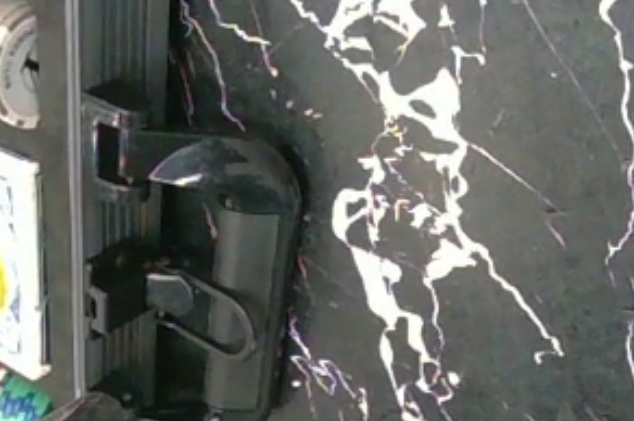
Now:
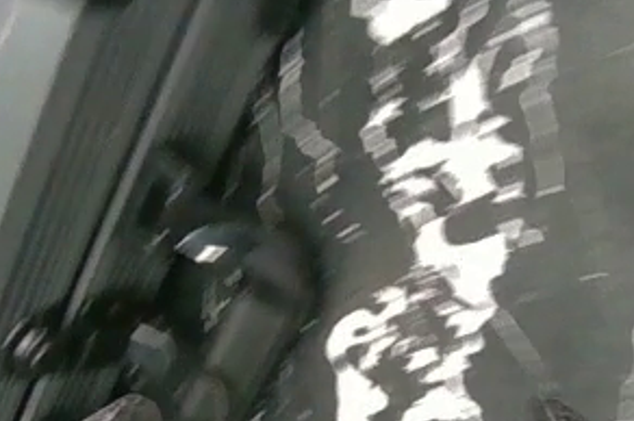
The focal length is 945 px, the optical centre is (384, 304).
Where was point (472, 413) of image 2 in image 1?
[481, 255]
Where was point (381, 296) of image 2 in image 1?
[364, 163]
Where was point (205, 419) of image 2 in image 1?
[238, 341]
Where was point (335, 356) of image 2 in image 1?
[344, 237]
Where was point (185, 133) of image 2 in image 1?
[118, 72]
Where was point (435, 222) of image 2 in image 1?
[383, 76]
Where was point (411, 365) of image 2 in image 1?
[415, 222]
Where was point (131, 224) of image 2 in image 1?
[95, 182]
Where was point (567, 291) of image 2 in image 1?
[535, 98]
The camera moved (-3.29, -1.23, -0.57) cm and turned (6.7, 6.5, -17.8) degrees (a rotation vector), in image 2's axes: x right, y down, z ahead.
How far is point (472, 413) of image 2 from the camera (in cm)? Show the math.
In image 1: (481, 255)
Lens distortion: small
Corrected for the turn = (481, 255) rotated by (-6.7, -6.5, 17.8) degrees = (368, 379)
Shift in x = 368 − 472 = -104 px
Pixels from centre = 368 − 384 = -16 px
Depth = (focal length × move right − pixels from centre × move ahead) ÷ shift = (945 × (-3.29) − (-16) × (-0.57)) ÷ (-104) = (-3109.05 − 9.12) ÷ (-104) = -3118.17 ÷ (-104) = 30.0 cm
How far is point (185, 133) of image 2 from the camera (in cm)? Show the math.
In image 1: (118, 72)
Lens distortion: small
Corrected for the turn = (118, 72) rotated by (-6.7, -6.5, 17.8) degrees = (77, 92)
Shift in x = 77 − 185 = -108 px
Pixels from centre = 77 − 384 = -307 px
Depth = (focal length × move right − pixels from centre × move ahead) ÷ shift = (945 × (-3.29) − (-307) × (-0.57)) ÷ (-108) = (-3109.05 − 174.99) ÷ (-108) = -3284.04 ÷ (-108) = 30.4 cm
